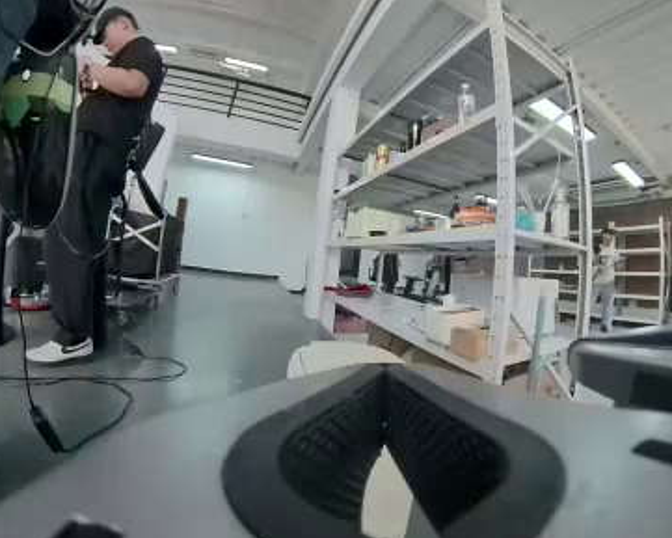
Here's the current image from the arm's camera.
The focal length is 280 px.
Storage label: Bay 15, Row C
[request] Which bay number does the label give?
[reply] Bay 15
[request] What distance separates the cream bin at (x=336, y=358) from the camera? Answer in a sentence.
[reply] Measured from the camera, the cream bin at (x=336, y=358) is 0.63 m away.
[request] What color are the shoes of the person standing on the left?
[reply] They are mostly white.
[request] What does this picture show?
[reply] It shows a workshop or warehouse-like room with a tall white shelving unit holding assorted items, a person in dark clothes standing at the left, and a black mesh-textured part in the foreground.
